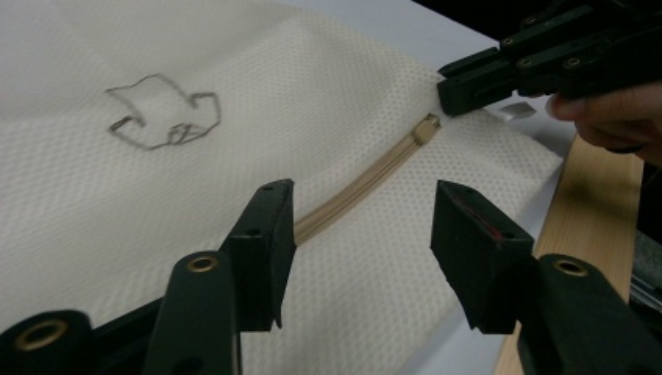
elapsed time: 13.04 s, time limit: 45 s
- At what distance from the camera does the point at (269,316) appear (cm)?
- 7.7 cm
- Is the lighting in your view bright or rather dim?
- The lighting is rather dim, with dark areas near the edges of the view.
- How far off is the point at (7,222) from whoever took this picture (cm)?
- 15.4 cm
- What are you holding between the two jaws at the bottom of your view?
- Nothing, the jaws are open
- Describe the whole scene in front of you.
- A white textured cloth is spread over a surface, with a tan zipper lying on it and a dark line drawing or thin outline towards the upper left. Two dark gripper jaws reach in from the bottom, and another dark gripper comes in from the upper right with someone's fingers near it. A strip of light wood is visible on the right.
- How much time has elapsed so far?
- 13.04 s
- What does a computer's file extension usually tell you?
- It usually indicates what type of file it is, such as text, image or audio.
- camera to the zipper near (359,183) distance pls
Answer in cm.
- 20.4 cm
